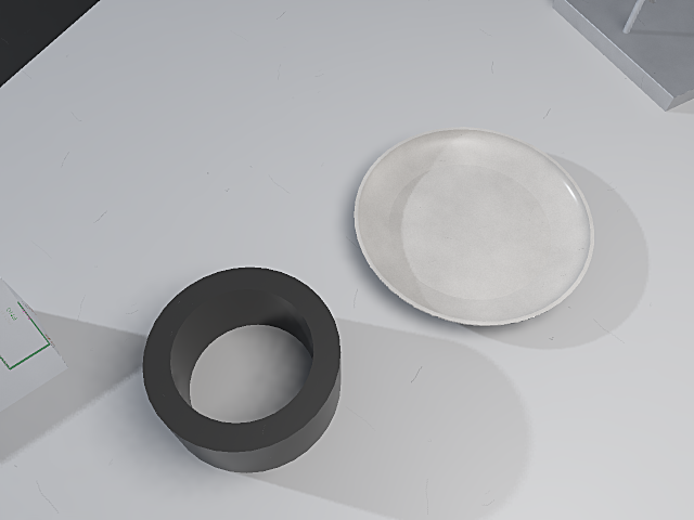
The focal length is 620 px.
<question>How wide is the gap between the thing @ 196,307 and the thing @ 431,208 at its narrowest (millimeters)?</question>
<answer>Approx. 46mm</answer>
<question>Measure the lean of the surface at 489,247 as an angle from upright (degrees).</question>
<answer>Approx. 90 deg</answer>
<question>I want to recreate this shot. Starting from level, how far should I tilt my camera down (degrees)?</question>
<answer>Approx. 59 deg</answer>
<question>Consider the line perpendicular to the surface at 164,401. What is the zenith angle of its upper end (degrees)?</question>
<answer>Approx. 0 deg</answer>
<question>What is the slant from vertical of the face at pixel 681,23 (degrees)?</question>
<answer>Approx. 90 deg</answer>
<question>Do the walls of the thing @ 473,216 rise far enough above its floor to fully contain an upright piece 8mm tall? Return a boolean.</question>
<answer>True</answer>
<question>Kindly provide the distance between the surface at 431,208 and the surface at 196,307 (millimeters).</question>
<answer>Approx. 179mm</answer>
